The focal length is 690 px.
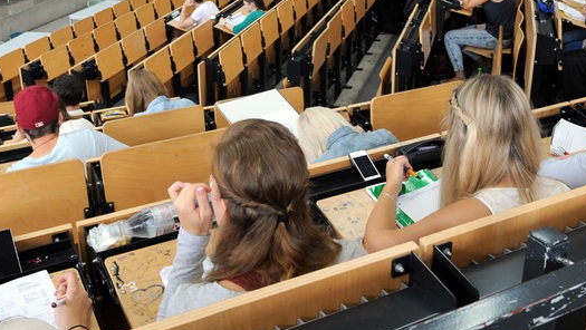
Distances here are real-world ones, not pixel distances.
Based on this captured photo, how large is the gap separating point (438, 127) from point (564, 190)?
158 centimetres

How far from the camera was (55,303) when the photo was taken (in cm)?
194

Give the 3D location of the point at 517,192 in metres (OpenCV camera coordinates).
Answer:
(0.67, 0.08, 2.10)

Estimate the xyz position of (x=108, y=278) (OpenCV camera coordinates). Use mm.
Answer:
(-586, 361, 2188)

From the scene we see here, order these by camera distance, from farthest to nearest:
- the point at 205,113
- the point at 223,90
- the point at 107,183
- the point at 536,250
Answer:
1. the point at 223,90
2. the point at 205,113
3. the point at 107,183
4. the point at 536,250

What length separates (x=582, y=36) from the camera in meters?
5.43

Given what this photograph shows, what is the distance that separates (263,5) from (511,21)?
320 centimetres

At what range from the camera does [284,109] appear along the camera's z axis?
379cm

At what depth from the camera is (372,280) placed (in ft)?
4.56

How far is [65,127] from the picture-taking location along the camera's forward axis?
3821 mm

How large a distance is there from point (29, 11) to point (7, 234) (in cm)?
984

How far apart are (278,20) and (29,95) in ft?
12.7

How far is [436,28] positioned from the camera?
19.7 feet

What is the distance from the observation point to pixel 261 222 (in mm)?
1648

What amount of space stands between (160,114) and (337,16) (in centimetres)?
276

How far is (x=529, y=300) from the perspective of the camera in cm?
101

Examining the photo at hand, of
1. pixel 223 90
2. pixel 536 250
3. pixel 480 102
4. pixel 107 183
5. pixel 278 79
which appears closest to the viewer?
pixel 536 250

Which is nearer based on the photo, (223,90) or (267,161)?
(267,161)

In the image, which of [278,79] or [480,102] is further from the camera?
[278,79]

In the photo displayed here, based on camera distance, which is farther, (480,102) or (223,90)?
(223,90)

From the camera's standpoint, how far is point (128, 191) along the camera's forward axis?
3.12 metres

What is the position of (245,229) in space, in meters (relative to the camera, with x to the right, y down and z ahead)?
(-0.11, 0.15, 1.66)

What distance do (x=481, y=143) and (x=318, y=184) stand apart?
698mm
